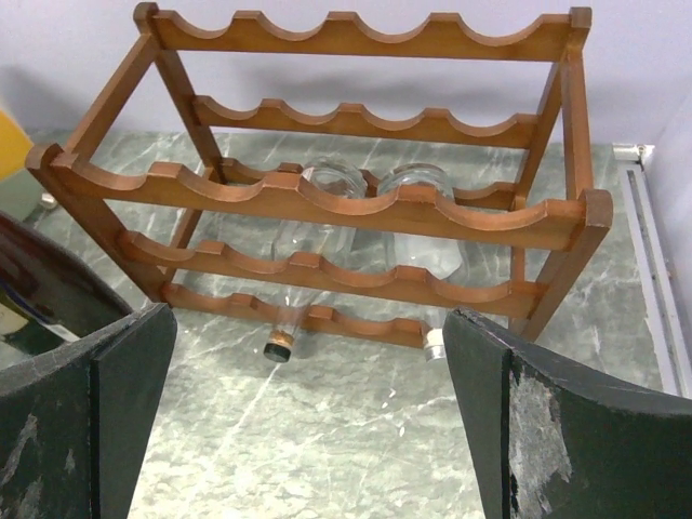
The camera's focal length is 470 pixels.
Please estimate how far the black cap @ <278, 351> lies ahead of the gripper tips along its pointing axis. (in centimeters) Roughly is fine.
About 16 centimetres.

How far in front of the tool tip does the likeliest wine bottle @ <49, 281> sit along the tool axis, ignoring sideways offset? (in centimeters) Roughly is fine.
Something like 19 centimetres.

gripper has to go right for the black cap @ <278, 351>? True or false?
false

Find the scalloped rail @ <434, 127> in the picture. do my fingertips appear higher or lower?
The fingertips are lower in the picture.

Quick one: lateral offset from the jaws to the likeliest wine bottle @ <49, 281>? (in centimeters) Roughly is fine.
About 26 centimetres to the left.

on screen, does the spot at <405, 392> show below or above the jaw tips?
The spot at <405, 392> appears below the jaw tips in the image.

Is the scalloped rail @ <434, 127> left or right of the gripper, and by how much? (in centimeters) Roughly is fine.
12 centimetres to the right, more or less.

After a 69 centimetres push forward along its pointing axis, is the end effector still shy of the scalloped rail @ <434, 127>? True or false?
false

